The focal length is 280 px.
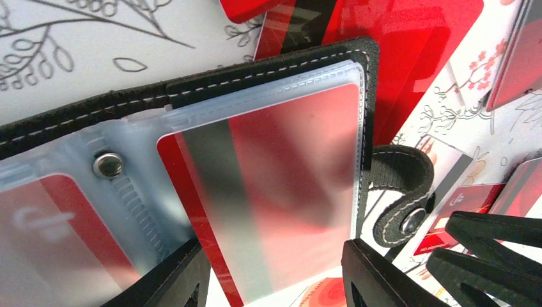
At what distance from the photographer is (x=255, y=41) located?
0.070m

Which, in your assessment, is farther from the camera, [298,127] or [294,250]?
[294,250]

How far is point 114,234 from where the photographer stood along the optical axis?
71 mm

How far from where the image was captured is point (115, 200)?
0.221 ft

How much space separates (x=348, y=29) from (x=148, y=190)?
6.8 cm

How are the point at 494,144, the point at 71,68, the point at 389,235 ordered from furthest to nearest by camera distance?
the point at 494,144 > the point at 389,235 > the point at 71,68

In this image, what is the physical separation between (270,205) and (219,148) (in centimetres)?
2.7

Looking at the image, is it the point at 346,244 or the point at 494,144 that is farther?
the point at 494,144

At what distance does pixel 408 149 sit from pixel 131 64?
3.45 inches

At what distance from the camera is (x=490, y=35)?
0.099m

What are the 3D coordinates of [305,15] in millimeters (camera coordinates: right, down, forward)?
(8, -34, 69)

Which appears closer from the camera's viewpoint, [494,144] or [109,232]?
[109,232]

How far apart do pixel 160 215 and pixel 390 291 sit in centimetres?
6.1

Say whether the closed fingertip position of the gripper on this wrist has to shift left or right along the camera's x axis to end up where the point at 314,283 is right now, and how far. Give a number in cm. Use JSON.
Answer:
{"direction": "right", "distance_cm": 2.0}

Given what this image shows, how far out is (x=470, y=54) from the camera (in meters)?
0.100

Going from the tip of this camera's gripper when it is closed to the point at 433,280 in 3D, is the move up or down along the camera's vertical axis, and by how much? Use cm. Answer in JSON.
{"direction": "down", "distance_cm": 6.4}

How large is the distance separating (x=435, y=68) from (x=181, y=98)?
0.086m

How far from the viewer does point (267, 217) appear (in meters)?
0.088

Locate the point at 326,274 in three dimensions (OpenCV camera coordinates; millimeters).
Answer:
(24, 54, 123)

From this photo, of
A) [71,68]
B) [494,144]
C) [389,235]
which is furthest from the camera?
[494,144]

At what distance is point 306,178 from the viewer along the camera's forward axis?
0.084 metres

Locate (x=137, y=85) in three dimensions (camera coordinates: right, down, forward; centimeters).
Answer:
(-3.2, -1.6, 6.5)

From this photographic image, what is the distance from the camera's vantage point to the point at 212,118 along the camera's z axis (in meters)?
0.064

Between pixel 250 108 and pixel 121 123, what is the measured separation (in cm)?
2.9

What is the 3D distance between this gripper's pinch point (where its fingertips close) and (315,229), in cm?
1.6

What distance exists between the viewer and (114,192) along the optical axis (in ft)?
0.218

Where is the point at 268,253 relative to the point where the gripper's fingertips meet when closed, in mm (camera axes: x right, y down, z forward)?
(-3, 1, 3)
